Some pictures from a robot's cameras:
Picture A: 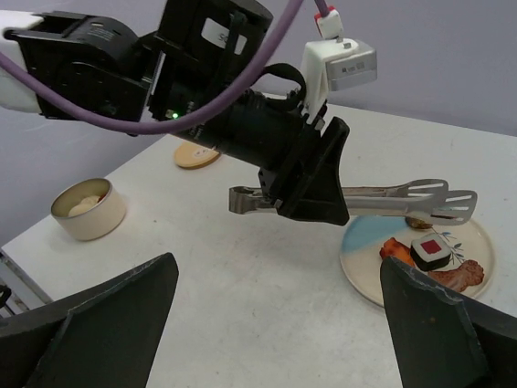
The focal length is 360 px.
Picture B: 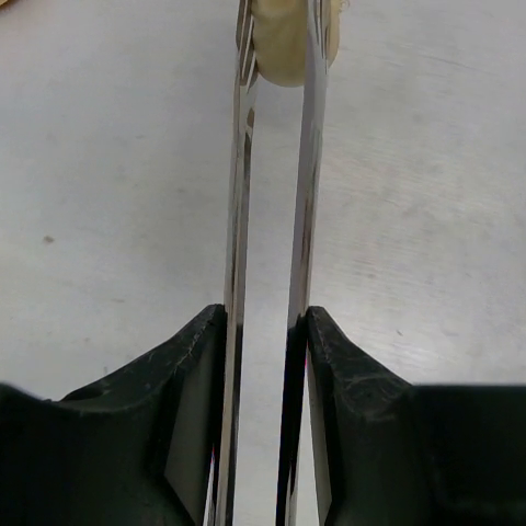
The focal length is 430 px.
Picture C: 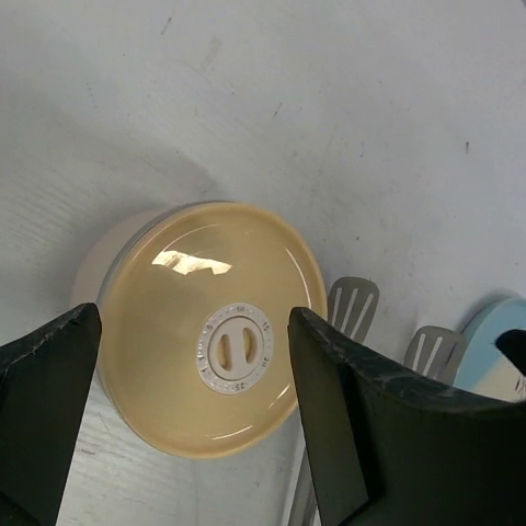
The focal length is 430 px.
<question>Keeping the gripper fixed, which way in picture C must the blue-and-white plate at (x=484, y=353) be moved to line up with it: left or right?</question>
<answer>left</answer>
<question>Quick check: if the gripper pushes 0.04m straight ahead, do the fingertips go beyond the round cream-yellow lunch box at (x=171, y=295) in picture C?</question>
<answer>yes</answer>
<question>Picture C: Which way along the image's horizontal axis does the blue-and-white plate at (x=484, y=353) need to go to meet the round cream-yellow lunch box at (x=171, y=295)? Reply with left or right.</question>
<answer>left</answer>
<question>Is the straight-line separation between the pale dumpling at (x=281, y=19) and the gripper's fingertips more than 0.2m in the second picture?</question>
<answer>no</answer>
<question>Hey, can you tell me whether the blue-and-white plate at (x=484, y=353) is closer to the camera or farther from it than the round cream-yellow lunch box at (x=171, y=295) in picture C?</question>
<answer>farther</answer>
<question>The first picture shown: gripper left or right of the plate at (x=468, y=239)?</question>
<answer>left</answer>
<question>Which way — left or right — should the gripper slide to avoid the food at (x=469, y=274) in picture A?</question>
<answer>left</answer>
